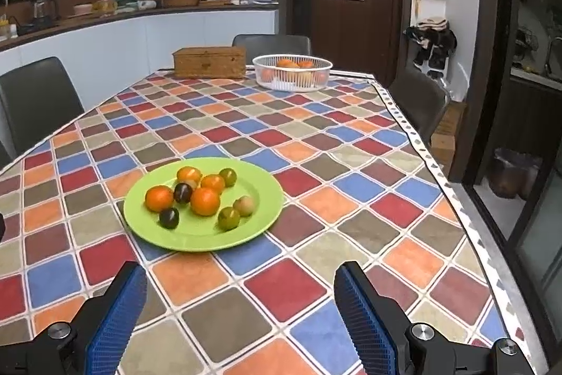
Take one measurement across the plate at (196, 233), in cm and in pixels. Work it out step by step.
True span ≈ 21.9 cm
Edges: (123, 210), (284, 199)
Apparent span = √((284 - 123)² + (210 - 199)²) = 161 px
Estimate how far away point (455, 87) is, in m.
1.77
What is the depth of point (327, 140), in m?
0.65
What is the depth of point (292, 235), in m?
0.40
